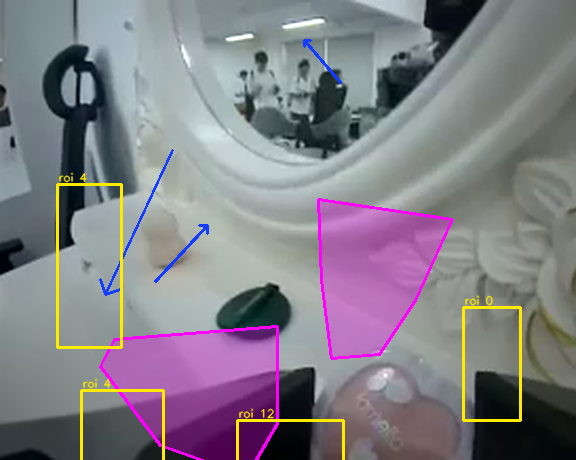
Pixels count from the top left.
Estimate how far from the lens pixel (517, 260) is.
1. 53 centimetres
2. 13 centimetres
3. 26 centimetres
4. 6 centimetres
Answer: 2.
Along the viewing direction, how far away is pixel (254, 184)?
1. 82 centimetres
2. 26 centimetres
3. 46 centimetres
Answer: 2.
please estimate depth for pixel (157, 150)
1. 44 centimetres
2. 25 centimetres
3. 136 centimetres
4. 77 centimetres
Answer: 1.
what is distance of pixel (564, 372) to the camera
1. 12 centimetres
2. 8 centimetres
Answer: 1.
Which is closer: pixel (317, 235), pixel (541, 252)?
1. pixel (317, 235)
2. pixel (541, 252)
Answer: 2.
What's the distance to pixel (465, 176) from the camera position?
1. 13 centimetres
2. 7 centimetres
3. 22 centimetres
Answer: 1.
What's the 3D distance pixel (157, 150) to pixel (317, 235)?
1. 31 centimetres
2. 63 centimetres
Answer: 1.
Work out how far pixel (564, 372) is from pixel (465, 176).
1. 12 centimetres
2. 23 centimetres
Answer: 1.
